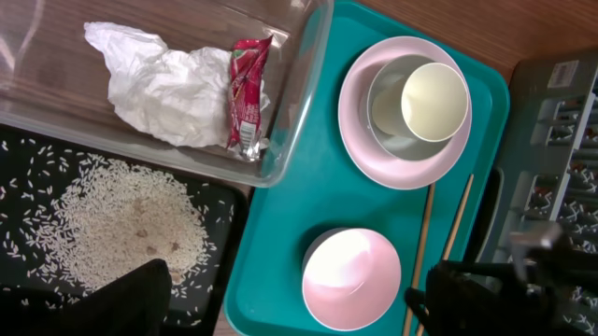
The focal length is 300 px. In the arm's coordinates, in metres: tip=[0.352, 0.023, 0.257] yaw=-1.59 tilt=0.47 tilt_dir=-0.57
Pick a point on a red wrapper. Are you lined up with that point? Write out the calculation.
Red wrapper: at (249, 50)
Spot straight below the gripper: (239, 183)
Offset right in the picture ~ 0.009 m
Offset up in the picture ~ 0.144 m
Picture right, in the arm's axes = (cos(yaw), sin(yaw)) = (cos(-1.59), sin(-1.59)) = (-0.019, -1.000)
Picture up, in the arm's axes = (-sin(yaw), cos(yaw)) = (1.000, -0.019)
Move = offset right * picture right + offset up * picture up = 0.009 * (-0.019, -1.000) + 0.144 * (1.000, -0.019) = (0.144, -0.012) m
Target = tip + move = (0.352, 0.023) + (0.144, -0.012) = (0.496, 0.011) m
Distance to move = sqrt(0.144**2 + (-0.012)**2) = 0.144 m
Lined up (within 0.02 m)? 0.144 >= 0.02, so no
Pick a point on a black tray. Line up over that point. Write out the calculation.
Black tray: at (30, 288)
Spot straight below the gripper: (239, 183)
Offset right in the picture ~ -0.210 m
Offset up in the picture ~ -0.105 m
Picture right, in the arm's axes = (cos(yaw), sin(yaw)) = (cos(-1.59), sin(-1.59)) = (-0.019, -1.000)
Picture up, in the arm's axes = (-sin(yaw), cos(yaw)) = (1.000, -0.019)
Move = offset right * picture right + offset up * picture up = -0.210 * (-0.019, -1.000) + (-0.105) * (1.000, -0.019) = (-0.101, 0.212) m
Target = tip + move = (0.352, 0.023) + (-0.101, 0.212) = (0.251, 0.235) m
Distance to move = sqrt((-0.101)**2 + 0.212**2) = 0.235 m
Lined up before the move (within 0.02 m)? 0.235 >= 0.02, so no
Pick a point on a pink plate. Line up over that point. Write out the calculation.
Pink plate: at (402, 174)
Spot straight below the gripper: (239, 183)
Offset right in the picture ~ 0.206 m
Offset up in the picture ~ 0.010 m
Picture right, in the arm's axes = (cos(yaw), sin(yaw)) = (cos(-1.59), sin(-1.59)) = (-0.019, -1.000)
Picture up, in the arm's axes = (-sin(yaw), cos(yaw)) = (1.000, -0.019)
Move = offset right * picture right + offset up * picture up = 0.206 * (-0.019, -1.000) + 0.010 * (1.000, -0.019) = (0.006, -0.206) m
Target = tip + move = (0.352, 0.023) + (0.006, -0.206) = (0.358, -0.183) m
Distance to move = sqrt(0.006**2 + (-0.206)**2) = 0.206 m
Lined up before the move (within 0.02 m)? 0.206 >= 0.02, so no
